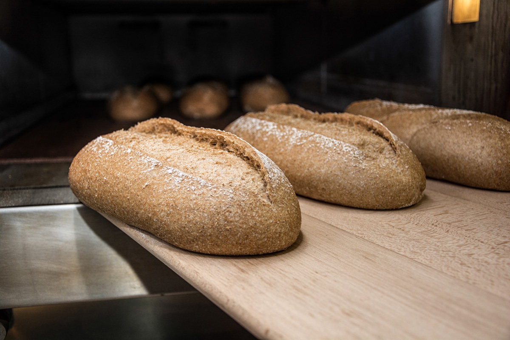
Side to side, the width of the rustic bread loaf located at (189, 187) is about 11.8 centimetres.
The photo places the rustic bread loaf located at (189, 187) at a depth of 59.7 centimetres.
